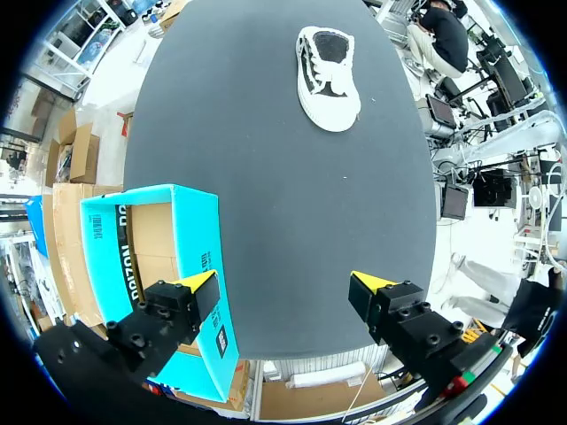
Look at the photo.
(1) Please give distance of pixel <434, 162> from pixel <331, 305>. Report lengths in cm.
Solution: 121.5 cm
(2) What's the z-distance of pixel <267, 347> from the camera? Report lengths in cm.
Solution: 32.0 cm
(3) Pixel <296, 125> and pixel <434, 162>: which of them is farther from the lens?
Solution: Pixel <434, 162>
(4) Depth to pixel <331, 305>, please. Report lengths in cm.
Solution: 32.1 cm
(5) Please tell me the depth of pixel <283, 306> as seen from the camera. Report lengths in cm.
Solution: 31.9 cm
(6) Under 20 cm from the camera, pixel <355, 139>? Return a boolean.
Solution: False
(7) Kindly provide the distance between pixel <355, 139> and pixel <283, 306>. Report lengths in cm.
Solution: 34.2 cm
